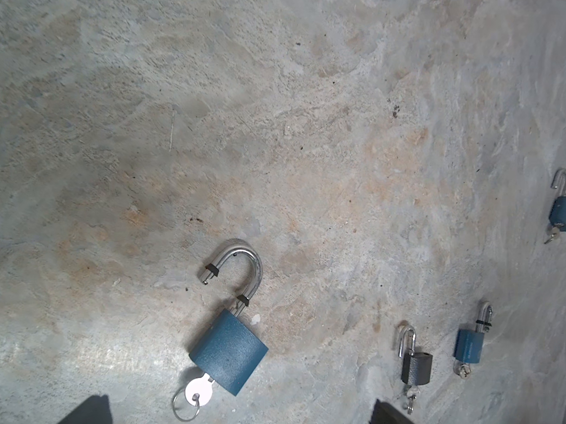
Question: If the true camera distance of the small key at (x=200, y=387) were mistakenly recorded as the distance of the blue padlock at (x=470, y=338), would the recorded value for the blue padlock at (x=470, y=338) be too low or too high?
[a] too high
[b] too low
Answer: [b] too low

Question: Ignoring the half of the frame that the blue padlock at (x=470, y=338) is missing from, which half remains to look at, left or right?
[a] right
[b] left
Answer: [a] right

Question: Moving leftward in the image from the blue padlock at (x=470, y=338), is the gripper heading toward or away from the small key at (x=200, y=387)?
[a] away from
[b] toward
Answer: [b] toward

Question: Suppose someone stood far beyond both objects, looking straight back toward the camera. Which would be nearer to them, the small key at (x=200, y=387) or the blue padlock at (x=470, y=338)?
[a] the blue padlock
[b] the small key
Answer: [a] the blue padlock

